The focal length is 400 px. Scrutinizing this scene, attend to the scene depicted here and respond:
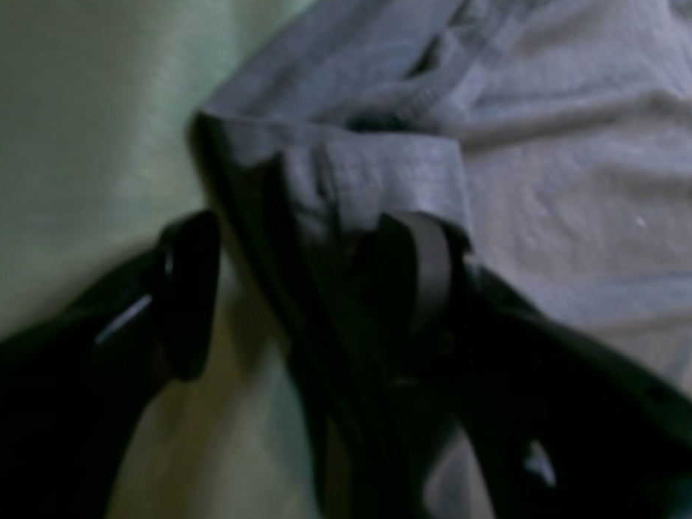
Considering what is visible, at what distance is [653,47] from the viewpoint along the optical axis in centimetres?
25.9

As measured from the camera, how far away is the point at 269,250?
127 millimetres

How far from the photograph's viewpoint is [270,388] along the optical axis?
0.146 meters

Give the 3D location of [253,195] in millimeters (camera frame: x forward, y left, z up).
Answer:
(118, 28, 19)

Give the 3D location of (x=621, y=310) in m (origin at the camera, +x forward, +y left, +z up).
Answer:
(0.263, -0.166, -0.031)

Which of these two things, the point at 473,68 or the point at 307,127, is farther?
the point at 473,68

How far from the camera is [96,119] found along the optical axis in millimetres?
110

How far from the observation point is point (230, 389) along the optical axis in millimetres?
137

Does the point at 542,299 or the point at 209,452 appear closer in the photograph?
the point at 209,452

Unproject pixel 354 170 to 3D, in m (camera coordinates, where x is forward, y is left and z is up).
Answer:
(0.114, -0.002, 0.025)

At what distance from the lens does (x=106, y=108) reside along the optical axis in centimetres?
11.1

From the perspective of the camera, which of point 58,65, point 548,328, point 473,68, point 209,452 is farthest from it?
point 473,68

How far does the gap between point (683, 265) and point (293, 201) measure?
1.053 feet

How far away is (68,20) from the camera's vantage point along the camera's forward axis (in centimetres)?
10.5

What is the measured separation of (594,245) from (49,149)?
0.877 ft

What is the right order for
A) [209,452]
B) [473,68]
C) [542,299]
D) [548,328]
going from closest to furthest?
[548,328], [209,452], [473,68], [542,299]

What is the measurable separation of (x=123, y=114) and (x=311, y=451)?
5.40 inches

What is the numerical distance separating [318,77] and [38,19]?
0.283 ft

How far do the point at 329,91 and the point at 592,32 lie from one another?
0.169 m

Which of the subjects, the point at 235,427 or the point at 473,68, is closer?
the point at 235,427

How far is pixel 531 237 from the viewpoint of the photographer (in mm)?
219

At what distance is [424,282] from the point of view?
0.282 ft

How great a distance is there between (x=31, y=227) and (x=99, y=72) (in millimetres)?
49
